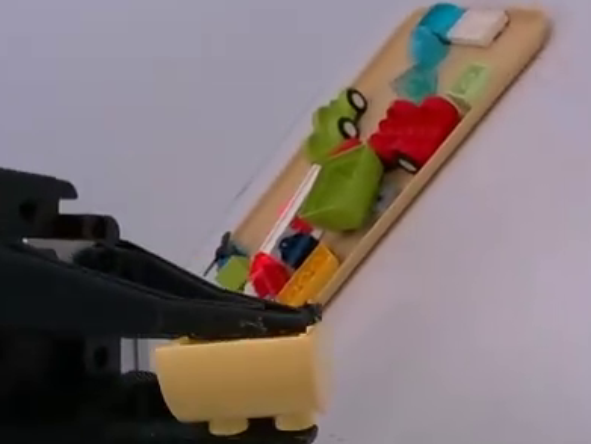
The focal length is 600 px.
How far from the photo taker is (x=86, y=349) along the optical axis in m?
0.15

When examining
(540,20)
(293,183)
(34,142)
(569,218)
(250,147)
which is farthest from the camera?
(250,147)

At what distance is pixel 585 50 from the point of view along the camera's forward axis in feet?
1.38

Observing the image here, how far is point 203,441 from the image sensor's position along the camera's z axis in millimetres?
141

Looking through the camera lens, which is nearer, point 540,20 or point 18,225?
point 18,225

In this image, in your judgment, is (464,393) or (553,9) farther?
(553,9)

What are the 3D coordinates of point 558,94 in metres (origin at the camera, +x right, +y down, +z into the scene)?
(0.186, -0.090, 0.414)

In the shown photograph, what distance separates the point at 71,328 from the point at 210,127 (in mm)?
673

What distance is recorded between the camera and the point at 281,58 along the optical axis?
791mm

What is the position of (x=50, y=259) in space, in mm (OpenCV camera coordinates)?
(-58, 9, 147)

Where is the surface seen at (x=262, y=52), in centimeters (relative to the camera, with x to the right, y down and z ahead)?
(-4.0, -21.4, 78.3)

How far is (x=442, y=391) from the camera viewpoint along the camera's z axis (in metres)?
0.33

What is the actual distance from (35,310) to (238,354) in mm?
47

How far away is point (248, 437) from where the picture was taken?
0.465 ft

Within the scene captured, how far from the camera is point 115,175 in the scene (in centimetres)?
78.1

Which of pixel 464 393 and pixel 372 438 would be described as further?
pixel 372 438

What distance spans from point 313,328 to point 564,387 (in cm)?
18.8

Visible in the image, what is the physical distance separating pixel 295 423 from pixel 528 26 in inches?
17.83

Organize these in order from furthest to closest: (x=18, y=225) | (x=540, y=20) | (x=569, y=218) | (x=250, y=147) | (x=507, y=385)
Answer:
(x=250, y=147) → (x=540, y=20) → (x=569, y=218) → (x=507, y=385) → (x=18, y=225)

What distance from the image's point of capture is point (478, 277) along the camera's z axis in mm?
367

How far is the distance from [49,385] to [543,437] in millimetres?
222

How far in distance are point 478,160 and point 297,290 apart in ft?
0.60

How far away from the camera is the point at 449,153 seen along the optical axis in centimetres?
47.2
